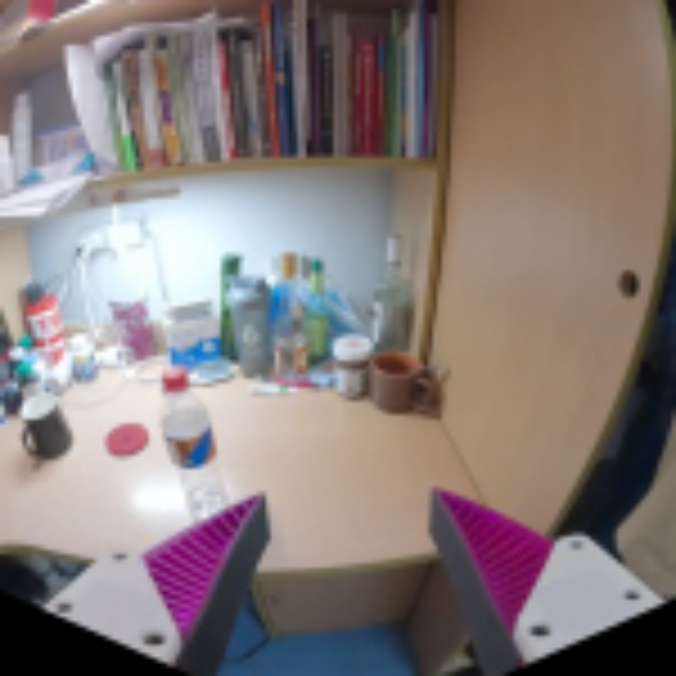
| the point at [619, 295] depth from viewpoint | 0.293 meters. |
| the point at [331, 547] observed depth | 0.509 meters. |
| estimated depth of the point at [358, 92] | 0.616 meters. |
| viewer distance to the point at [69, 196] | 0.524 meters. |
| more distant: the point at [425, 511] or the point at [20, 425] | The point at [20, 425]. |
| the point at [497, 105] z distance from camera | 0.456 meters. |
